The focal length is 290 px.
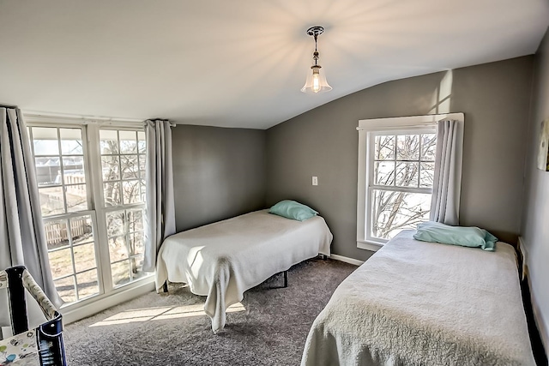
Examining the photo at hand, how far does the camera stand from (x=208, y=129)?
11.8ft

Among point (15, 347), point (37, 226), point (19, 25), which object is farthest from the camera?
point (37, 226)

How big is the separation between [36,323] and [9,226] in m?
0.73

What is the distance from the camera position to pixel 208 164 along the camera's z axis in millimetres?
3615

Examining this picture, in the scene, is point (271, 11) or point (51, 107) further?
point (51, 107)

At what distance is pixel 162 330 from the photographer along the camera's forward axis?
8.01 feet

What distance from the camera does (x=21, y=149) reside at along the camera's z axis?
212cm

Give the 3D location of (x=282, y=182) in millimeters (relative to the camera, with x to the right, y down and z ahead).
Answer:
(121, -13, 4301)

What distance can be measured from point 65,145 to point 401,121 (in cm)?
328

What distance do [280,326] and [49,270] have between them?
192 centimetres

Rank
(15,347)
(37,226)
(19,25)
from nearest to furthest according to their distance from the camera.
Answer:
(15,347)
(19,25)
(37,226)

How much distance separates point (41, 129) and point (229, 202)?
2.15 metres

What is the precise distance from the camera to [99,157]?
8.87 feet

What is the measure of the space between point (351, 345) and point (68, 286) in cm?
250

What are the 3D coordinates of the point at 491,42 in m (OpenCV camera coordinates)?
(1.64, -1.06, 2.20)

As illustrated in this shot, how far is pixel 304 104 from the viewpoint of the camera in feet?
11.7

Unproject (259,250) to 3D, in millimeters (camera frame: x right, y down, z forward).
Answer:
(-145, 655, 2807)

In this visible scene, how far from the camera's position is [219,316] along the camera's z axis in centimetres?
240

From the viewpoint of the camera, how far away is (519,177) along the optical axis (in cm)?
259

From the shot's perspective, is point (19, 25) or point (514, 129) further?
point (514, 129)

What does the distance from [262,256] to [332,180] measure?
1.49m

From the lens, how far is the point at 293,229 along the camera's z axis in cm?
334

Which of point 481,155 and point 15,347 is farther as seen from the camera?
point 481,155
